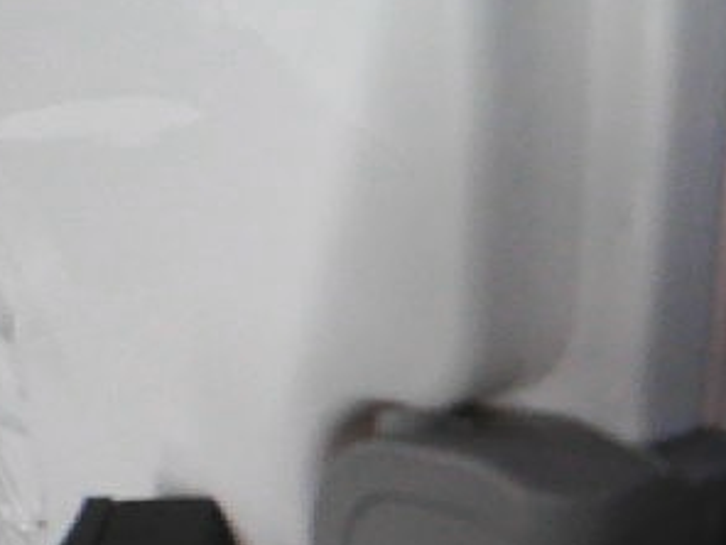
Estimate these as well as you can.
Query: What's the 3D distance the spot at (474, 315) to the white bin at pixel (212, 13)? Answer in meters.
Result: 0.032 meters
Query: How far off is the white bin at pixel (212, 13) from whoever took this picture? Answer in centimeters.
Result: 9.6 centimeters
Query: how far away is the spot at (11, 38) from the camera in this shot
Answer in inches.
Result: 4.6 inches
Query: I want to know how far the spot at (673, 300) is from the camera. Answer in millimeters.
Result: 83 millimeters
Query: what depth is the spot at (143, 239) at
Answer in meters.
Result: 0.113 meters
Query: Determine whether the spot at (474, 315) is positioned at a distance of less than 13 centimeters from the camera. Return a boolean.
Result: true
